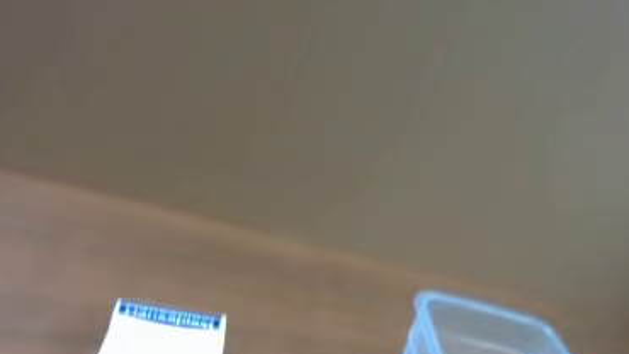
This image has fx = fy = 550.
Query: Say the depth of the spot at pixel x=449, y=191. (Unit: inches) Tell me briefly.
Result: That's 25.8 in.
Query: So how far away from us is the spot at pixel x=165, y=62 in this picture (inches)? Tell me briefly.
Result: 22.9 in from the camera.
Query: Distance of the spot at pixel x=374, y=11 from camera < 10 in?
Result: no
